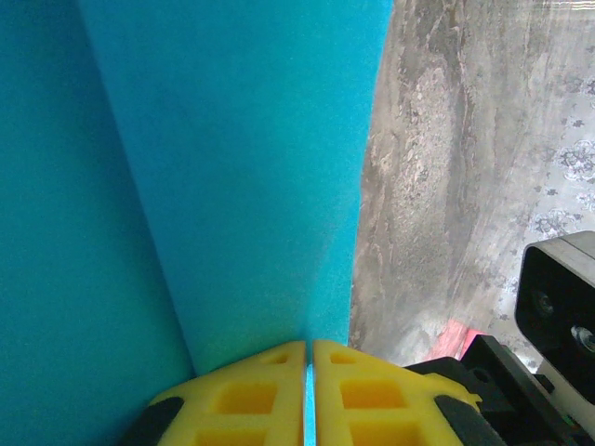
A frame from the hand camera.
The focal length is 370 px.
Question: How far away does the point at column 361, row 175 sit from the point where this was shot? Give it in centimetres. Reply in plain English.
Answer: The point at column 361, row 175 lies at roughly 10.2 cm from the camera.

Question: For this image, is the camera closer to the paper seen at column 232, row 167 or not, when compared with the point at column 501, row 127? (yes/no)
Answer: Yes.

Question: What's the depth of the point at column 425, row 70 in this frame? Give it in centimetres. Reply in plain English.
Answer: The distance from the camera to the point at column 425, row 70 is 11.2 cm.

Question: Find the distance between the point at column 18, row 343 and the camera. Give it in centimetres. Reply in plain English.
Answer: The point at column 18, row 343 lies at roughly 4.4 cm from the camera.

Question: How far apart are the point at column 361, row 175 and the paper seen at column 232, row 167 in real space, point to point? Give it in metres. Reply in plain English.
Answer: The segment joining the point at column 361, row 175 and the paper seen at column 232, row 167 has a length of 0.050 m.

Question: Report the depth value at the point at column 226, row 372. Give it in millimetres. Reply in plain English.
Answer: The point at column 226, row 372 has a depth from the camera of 73 mm.

